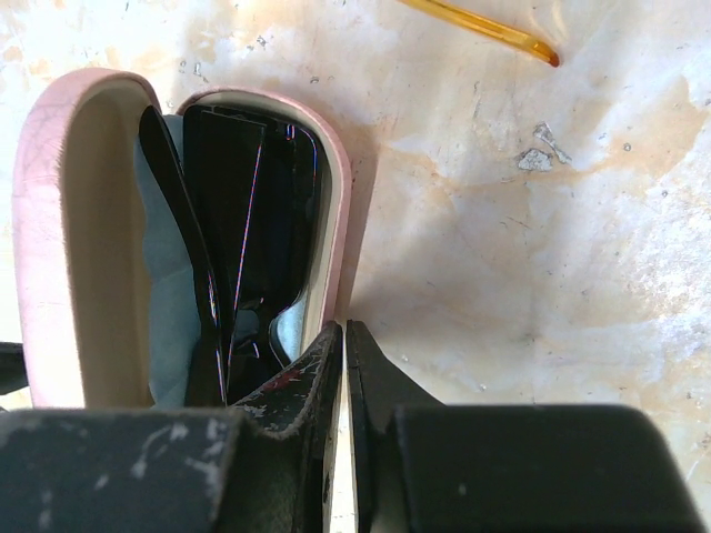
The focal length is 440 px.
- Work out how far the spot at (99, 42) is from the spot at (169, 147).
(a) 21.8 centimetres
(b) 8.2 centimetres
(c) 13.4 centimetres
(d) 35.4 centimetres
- (b)
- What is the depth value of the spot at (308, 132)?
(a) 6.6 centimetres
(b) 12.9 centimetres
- (b)
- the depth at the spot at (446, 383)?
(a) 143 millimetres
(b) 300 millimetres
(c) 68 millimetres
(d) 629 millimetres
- (a)
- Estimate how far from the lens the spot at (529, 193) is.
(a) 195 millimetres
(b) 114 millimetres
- (b)
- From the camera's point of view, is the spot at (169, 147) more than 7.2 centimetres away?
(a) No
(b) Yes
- (b)
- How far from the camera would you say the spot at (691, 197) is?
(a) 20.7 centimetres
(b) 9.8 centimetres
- (b)
